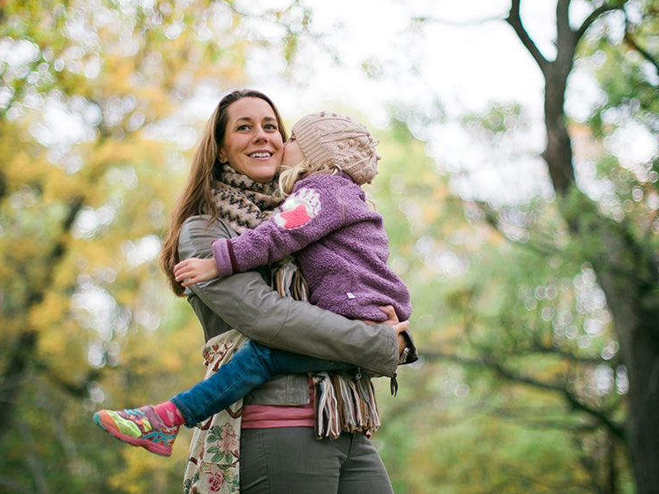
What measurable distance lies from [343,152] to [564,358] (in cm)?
528

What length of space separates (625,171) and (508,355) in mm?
2313

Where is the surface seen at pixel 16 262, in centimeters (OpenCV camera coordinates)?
(-399, 20, 797)

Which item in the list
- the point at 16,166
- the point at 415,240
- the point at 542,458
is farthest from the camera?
the point at 542,458

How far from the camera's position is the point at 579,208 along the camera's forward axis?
15.8 ft

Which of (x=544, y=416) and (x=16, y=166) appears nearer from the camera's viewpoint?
(x=16, y=166)

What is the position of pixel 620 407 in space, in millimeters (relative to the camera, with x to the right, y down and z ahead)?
(3535, 1955, 7745)

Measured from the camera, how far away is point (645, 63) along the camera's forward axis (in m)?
4.63

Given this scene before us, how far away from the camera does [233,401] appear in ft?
4.85

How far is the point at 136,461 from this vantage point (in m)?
8.84

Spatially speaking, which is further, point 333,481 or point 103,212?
point 103,212

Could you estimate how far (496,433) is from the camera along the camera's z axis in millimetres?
11308

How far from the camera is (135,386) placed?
420 inches

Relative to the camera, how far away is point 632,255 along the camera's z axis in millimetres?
4760

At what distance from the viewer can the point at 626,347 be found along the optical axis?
17.0 feet

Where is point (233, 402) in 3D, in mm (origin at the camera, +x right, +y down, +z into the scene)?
(-227, 367, 1487)

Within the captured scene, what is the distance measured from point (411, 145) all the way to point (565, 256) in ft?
8.06

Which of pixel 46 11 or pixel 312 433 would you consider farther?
pixel 46 11

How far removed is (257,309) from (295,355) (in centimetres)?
16

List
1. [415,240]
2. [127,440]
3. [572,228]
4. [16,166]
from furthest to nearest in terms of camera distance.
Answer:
[415,240] > [16,166] > [572,228] > [127,440]

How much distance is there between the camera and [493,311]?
757 centimetres

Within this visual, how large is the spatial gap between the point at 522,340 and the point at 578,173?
1.75 m

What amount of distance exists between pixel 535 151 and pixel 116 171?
627 cm
